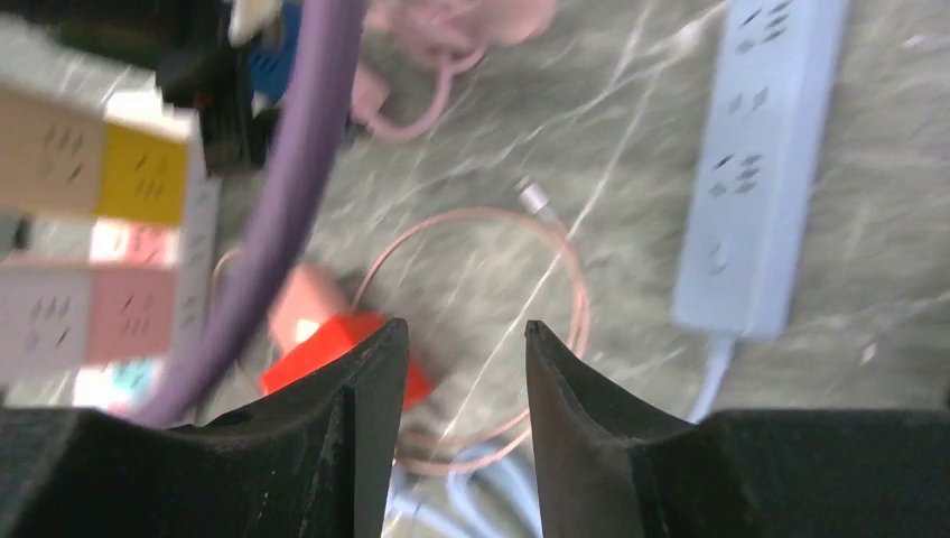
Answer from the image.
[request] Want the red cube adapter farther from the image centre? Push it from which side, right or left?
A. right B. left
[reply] A. right
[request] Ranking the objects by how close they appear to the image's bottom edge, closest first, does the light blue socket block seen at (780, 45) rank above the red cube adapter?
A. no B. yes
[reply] A. no
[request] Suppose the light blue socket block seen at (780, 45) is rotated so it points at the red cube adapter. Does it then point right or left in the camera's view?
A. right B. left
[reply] B. left
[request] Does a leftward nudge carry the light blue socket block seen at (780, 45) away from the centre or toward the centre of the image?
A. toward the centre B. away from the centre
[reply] A. toward the centre
